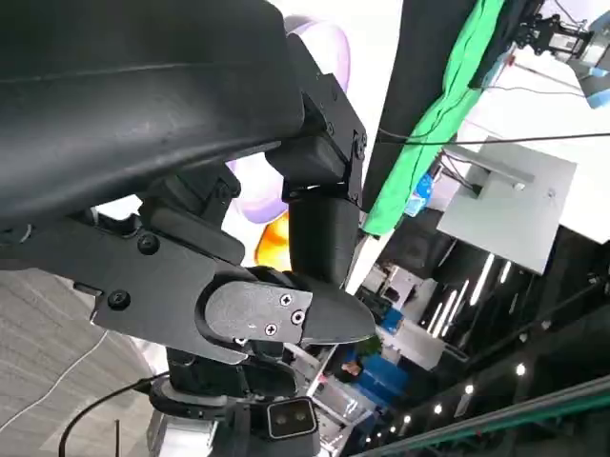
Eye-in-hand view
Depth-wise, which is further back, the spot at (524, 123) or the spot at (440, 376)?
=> the spot at (440, 376)
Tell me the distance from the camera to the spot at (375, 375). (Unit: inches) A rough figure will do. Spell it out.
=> one hundred seventy-eight inches
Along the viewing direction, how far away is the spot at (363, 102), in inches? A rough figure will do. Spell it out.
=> twenty-three inches
